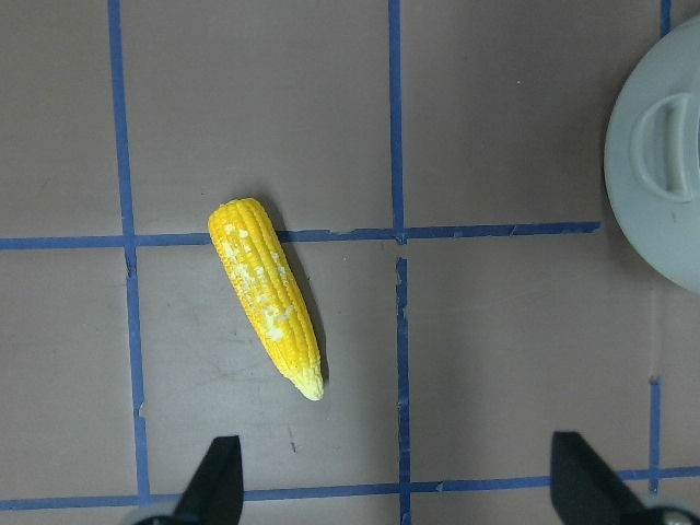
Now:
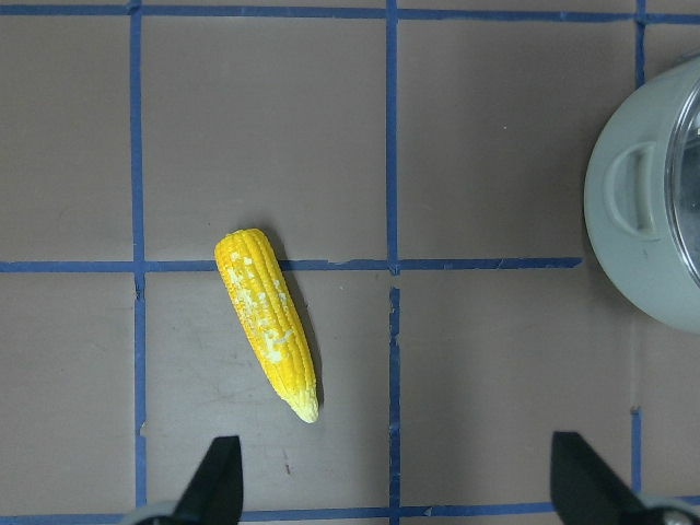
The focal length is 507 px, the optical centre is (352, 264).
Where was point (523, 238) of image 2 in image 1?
[538, 202]
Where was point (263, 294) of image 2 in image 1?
[261, 269]
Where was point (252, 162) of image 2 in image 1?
[245, 125]
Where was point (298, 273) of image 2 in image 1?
[298, 245]
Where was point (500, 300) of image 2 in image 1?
[513, 268]
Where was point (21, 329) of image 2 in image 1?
[8, 310]
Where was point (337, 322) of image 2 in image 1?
[341, 295]
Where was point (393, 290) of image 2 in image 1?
[399, 260]
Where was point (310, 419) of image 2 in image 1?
[314, 397]
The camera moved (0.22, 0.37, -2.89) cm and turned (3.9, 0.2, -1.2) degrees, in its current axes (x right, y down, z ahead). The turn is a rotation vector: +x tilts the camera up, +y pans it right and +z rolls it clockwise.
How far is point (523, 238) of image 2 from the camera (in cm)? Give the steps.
Same point in image 1: (538, 202)
Lens distortion: small
Without the rotation = (538, 202) rotated by (-3.9, -0.2, 1.2) degrees = (536, 241)
Shift in x = 536 − 523 = 13 px
Pixels from centre = 536 − 352 = 184 px
Depth = (focal length × move right − pixels from centre × move ahead) ÷ shift = (507 × 0.22 − 184 × (-2.89)) ÷ 13 = (111.54 − (-531.76)) ÷ 13 = 643.3 ÷ 13 = 49.5 cm
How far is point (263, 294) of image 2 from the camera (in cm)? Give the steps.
Same point in image 1: (261, 269)
Lens distortion: small
Without the rotation = (261, 269) rotated by (-3.9, -0.2, 1.2) degrees = (258, 302)
Shift in y = 302 − 294 = 8 px, too small to triangulate
Depth ≈ 43.5 cm
